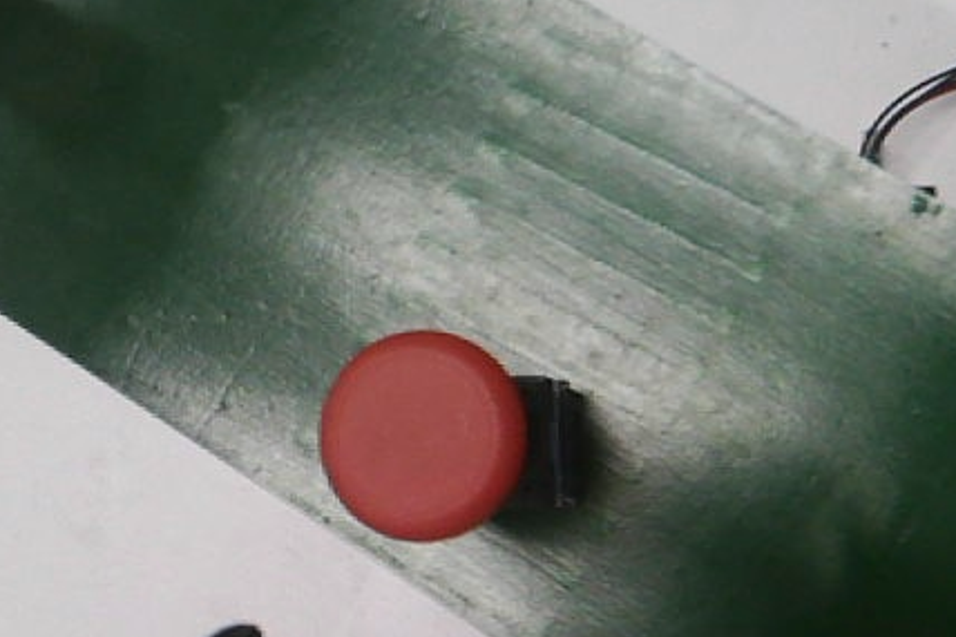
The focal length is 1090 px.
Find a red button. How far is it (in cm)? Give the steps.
Location: (425, 412)
Edge pixels: (423, 331), (423, 539)
Size in pixels = 539 - 331 = 208 px
Physical size ~ 3.4 cm
Distance from the camera = focal length * physical size / size in pixels = 1090 * 3.4 / 208 = 17.8 cm
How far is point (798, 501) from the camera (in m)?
0.25
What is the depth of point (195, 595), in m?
0.32
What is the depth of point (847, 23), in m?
0.32
